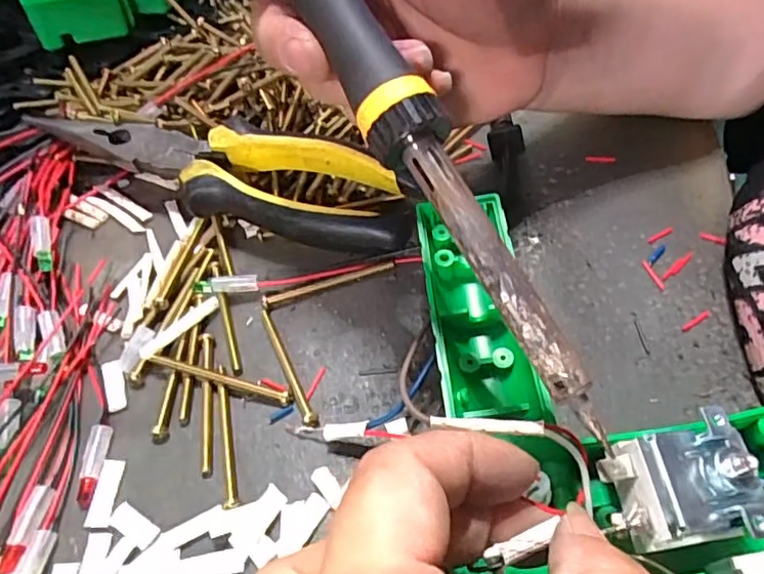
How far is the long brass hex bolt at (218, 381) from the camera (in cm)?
21.7
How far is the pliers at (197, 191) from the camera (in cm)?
25.9
